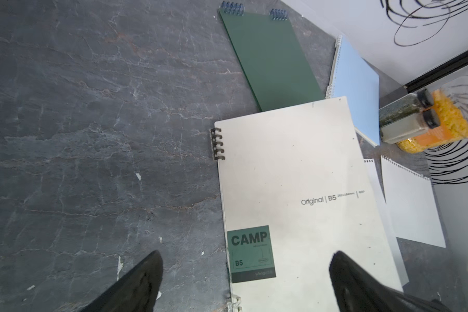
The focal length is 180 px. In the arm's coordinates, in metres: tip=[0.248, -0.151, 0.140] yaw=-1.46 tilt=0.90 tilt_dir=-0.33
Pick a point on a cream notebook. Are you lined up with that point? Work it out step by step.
Cream notebook: at (300, 211)
Where the gripper would land, going straight down: (195, 235)
Gap right in the picture ≈ 0.121 m
Gap up in the picture ≈ 0.026 m
Picture right, in the arm's axes = (cos(yaw), sin(yaw)) = (cos(-1.46), sin(-1.46)) = (0.111, -0.994)
Picture up, in the arm's axes = (-sin(yaw), cos(yaw)) = (0.994, 0.111)
Move = gap right × picture right + gap up × picture up = 0.121 × (0.111, -0.994) + 0.026 × (0.994, 0.111) = (0.039, -0.117) m
Target = tip + move = (0.248, -0.151) + (0.039, -0.117) = (0.287, -0.268) m
Length of the move = √(0.039² + (-0.117)²) = 0.123 m
Lined up (within 0.02 m)? 0.123 ≥ 0.02, so no
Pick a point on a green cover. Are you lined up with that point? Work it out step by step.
Green cover: at (276, 67)
Where the gripper would land, going straight down: (195, 235)
Gap right in the picture ≈ 0.136 m
Gap up in the picture ≈ 0.293 m
Picture right, in the arm's axes = (cos(yaw), sin(yaw)) = (cos(-1.46), sin(-1.46)) = (0.111, -0.994)
Picture up, in the arm's axes = (-sin(yaw), cos(yaw)) = (0.994, 0.111)
Move = gap right × picture right + gap up × picture up = 0.136 × (0.111, -0.994) + 0.293 × (0.994, 0.111) = (0.306, -0.103) m
Target = tip + move = (0.248, -0.151) + (0.306, -0.103) = (0.554, -0.254) m
Length of the move = √(0.306² + (-0.103)²) = 0.323 m
Lined up (within 0.02 m)? 0.323 ≥ 0.02, so no
